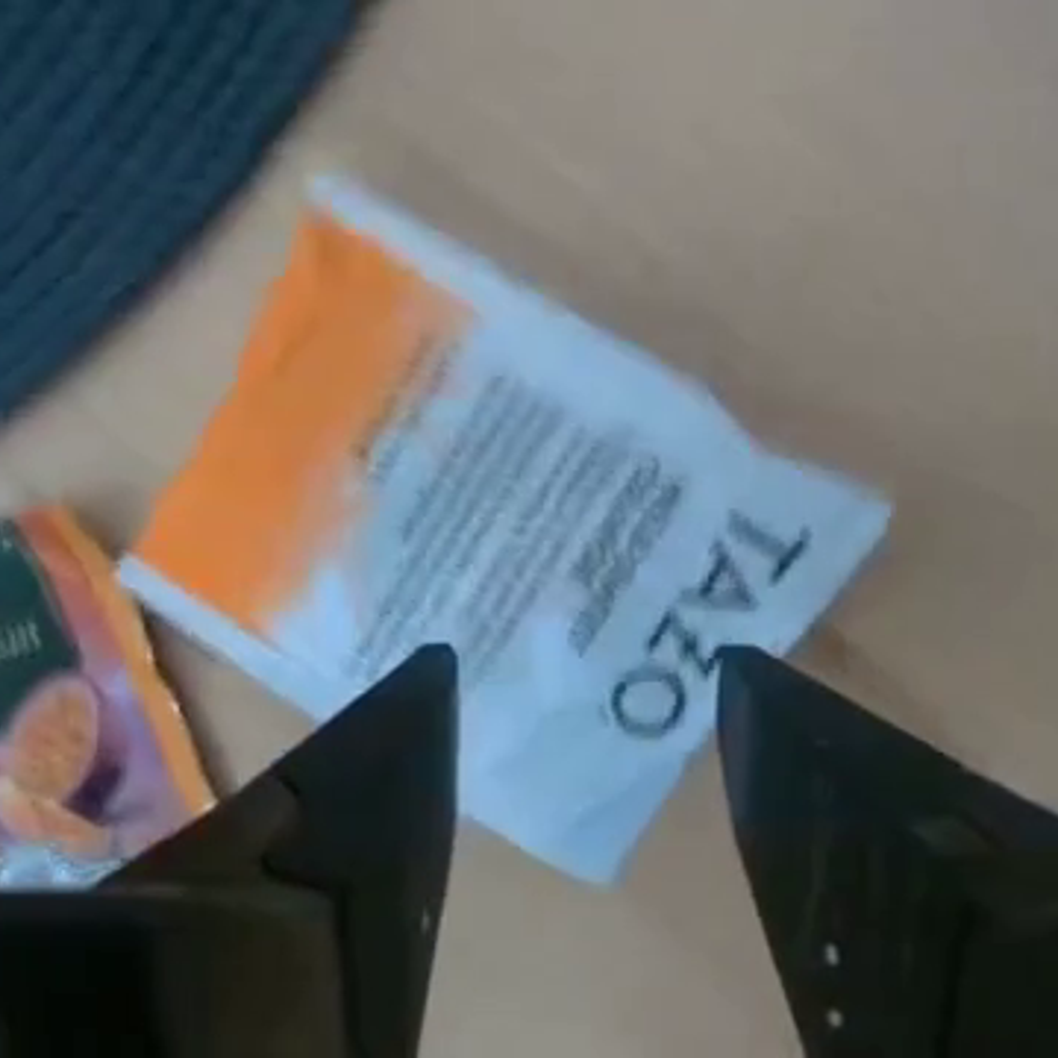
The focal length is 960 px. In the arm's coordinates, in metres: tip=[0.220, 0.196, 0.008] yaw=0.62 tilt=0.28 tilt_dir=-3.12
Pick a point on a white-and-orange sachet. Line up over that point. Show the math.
White-and-orange sachet: pixel (498, 559)
Where the gripper would land: (628, 641)
Offset right in the image ~ -0.017 m
Offset up in the image ~ 0.011 m
Image right, in the arm's axes = (cos(yaw), sin(yaw)) = (cos(0.62), sin(0.62)) = (0.814, 0.581)
Image up, in the arm's axes = (-sin(yaw), cos(yaw)) = (-0.581, 0.814)
Move = offset right * image right + offset up * image up = -0.017 * (0.814, 0.581) + 0.011 * (-0.581, 0.814) = (-0.020, -0.001) m
Goal = tip + move = (0.220, 0.196) + (-0.020, -0.001) = (0.200, 0.195) m
Length of the move = sqrt((-0.020)**2 + (-0.001)**2) = 0.02002 m
Already lined up (within 0.02 m)? 0.02002 >= 0.02, so no
